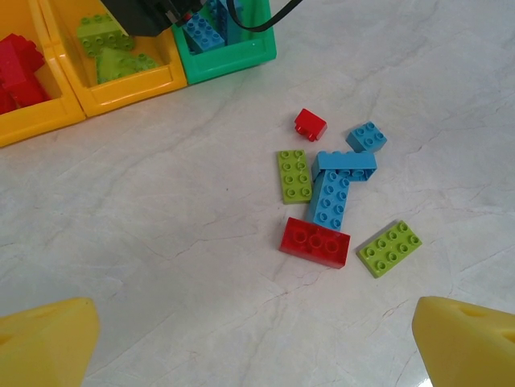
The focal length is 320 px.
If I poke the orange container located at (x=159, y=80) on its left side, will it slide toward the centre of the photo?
yes
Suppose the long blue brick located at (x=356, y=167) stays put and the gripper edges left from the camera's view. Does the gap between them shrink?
no
